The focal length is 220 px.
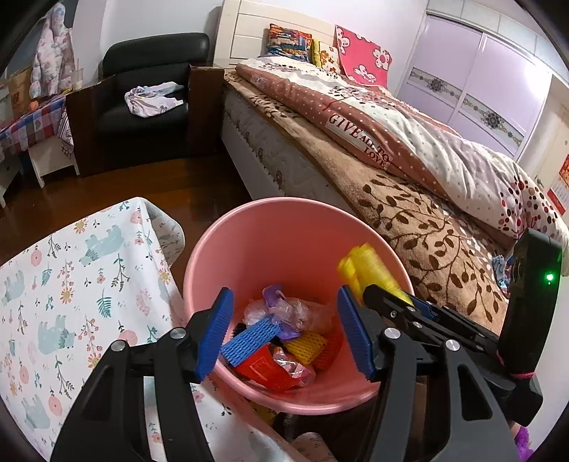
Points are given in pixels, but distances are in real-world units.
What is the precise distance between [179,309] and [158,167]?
1.142 metres

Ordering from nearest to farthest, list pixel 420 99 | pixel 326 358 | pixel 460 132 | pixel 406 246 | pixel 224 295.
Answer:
pixel 224 295 < pixel 326 358 < pixel 406 246 < pixel 460 132 < pixel 420 99

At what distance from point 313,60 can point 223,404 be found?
195.9cm

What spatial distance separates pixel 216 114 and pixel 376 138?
95.9 cm

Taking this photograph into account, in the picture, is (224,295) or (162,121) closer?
(224,295)

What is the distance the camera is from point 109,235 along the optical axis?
194 mm

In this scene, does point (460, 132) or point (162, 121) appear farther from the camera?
point (460, 132)

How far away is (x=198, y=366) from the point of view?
2.47 inches

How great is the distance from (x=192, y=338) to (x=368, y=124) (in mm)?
491

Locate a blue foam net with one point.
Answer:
(248, 337)

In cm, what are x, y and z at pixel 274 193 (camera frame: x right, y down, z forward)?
(-3.4, -13.0, 68.5)

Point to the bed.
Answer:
(408, 198)

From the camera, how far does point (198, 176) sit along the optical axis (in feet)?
3.485

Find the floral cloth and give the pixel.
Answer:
(71, 284)

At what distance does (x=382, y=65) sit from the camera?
1630 millimetres

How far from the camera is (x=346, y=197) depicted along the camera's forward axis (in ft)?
1.296

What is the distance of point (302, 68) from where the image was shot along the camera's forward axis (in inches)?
40.35

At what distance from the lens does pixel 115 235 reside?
0.197 m

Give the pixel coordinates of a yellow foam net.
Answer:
(309,347)

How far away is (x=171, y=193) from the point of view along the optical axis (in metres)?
0.944

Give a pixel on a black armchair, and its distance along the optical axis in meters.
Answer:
(142, 133), 0.881 meters

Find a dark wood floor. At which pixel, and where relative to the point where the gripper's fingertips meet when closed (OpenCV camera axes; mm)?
[142,185], offset (-736, -288, 800)

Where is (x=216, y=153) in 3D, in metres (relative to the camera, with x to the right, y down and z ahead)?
(-0.414, -0.488, 1.214)
